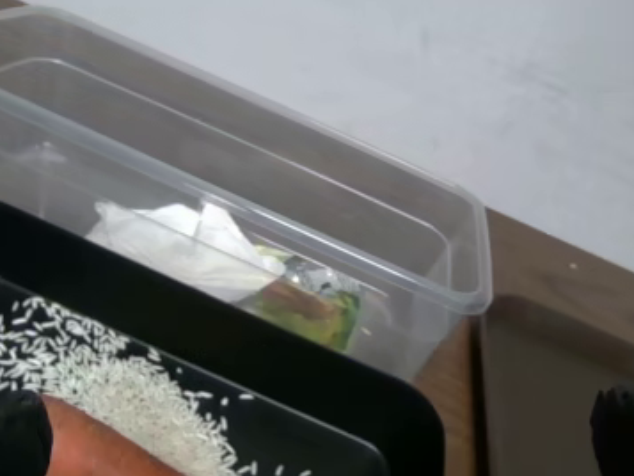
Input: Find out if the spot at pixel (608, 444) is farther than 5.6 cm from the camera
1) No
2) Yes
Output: 2
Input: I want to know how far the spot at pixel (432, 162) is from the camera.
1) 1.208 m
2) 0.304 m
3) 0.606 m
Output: 3
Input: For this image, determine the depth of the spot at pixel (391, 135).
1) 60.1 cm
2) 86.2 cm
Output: 1
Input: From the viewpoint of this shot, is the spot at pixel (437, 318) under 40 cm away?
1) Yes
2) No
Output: 1
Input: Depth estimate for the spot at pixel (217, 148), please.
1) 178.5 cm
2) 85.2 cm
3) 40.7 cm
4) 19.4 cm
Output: 3
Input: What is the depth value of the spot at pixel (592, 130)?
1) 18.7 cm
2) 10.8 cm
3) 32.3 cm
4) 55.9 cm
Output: 4
